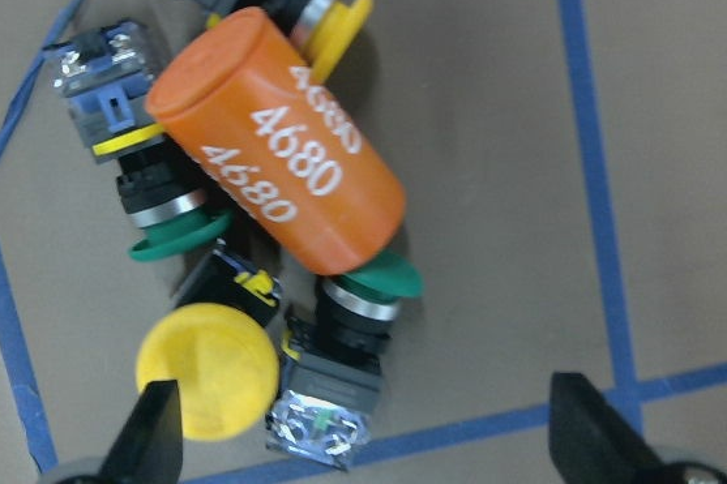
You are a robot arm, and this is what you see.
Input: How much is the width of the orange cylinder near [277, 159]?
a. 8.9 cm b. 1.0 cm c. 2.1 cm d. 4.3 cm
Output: d
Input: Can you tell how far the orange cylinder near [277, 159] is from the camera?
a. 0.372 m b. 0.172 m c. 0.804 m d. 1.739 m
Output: b
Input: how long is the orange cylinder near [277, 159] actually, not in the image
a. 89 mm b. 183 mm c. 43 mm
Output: a
